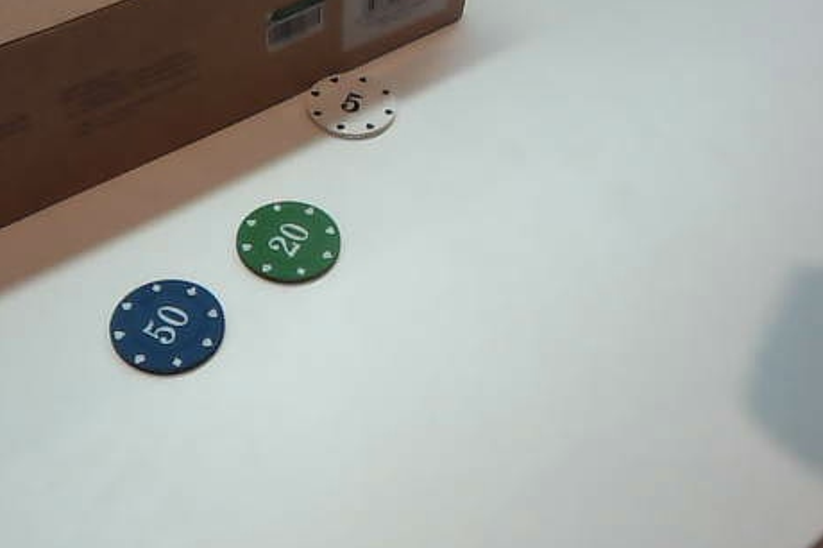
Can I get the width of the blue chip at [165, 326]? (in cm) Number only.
3.8
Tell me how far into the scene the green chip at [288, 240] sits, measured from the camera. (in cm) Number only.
29.7
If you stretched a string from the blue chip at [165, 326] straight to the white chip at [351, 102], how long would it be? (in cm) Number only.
13.5
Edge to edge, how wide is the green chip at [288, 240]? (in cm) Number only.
3.8
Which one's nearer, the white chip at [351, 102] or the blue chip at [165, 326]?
blue chip
